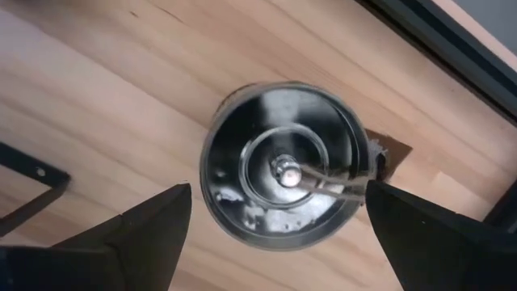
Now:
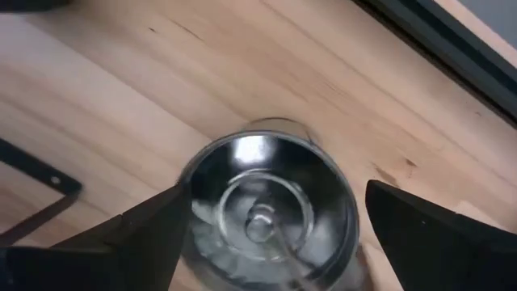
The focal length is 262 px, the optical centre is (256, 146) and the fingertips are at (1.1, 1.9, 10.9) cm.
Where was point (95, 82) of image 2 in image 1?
[82, 72]
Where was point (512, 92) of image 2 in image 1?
[491, 76]
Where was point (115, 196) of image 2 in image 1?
[102, 183]
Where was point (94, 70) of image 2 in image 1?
[77, 59]
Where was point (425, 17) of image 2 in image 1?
out of view
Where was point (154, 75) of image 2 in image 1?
[139, 61]
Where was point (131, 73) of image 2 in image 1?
[116, 61]
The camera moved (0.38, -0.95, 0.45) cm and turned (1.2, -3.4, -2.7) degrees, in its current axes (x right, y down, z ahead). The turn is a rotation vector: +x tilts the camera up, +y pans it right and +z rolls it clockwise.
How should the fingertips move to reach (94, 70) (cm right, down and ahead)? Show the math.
Same point in image 1: (77, 59)
Lens distortion: small, but the parallax is too slight for a reliable depth
Estimated depth ~ 18.1 cm
Right of the camera = (x - centre x) * depth / focal length = (94 - 256) * 18.1 / 262 = -11.2 cm
Down from the camera = (y - centre y) * depth / focal length = (70 - 146) * 18.1 / 262 = -5.3 cm
From the fingertips = (right, down, depth) - fingertips = (-11.2, -5.3, 18.1) - (1.1, 1.9, 10.9) = (-12.3, -7.2, 7.2) cm
Would the fingertips close on that exact spot? no
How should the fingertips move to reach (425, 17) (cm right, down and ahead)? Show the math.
Same point in image 1: out of view, so can't triangulate
Estimated depth ~ 16.4 cm
Right of the camera ~ 10.7 cm
Down from the camera ~ -8.2 cm
From the fingertips = (right, down, depth) - fingertips = (10.7, -8.2, 16.4) - (1.1, 1.9, 10.9) = (9.6, -10.1, 5.5) cm
Would the fingertips close on that exact spot? no
